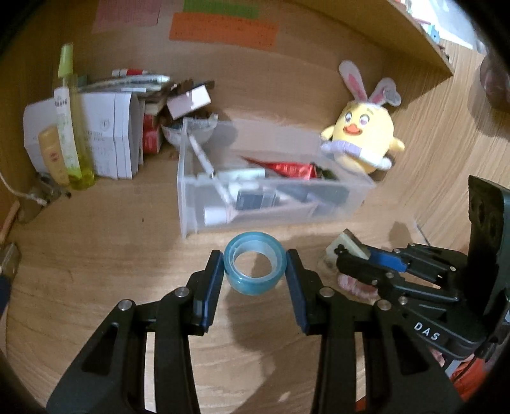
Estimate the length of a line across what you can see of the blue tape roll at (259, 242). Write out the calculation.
Actual size ≈ 4.1 cm
Opposite edges: (255, 231), (255, 295)
Apparent size = 295 - 231 = 64 px
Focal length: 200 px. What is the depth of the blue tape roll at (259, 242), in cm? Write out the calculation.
Depth = focal length · actual size / apparent size = 200 · 4.1 / 64 = 12.8 cm
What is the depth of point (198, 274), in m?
0.095
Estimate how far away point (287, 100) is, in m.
0.399
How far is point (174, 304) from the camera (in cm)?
6.8
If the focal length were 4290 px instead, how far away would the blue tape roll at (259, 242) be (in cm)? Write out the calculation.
Depth = focal length · actual size / apparent size = 4290 · 4.1 / 64 = 274.8 cm
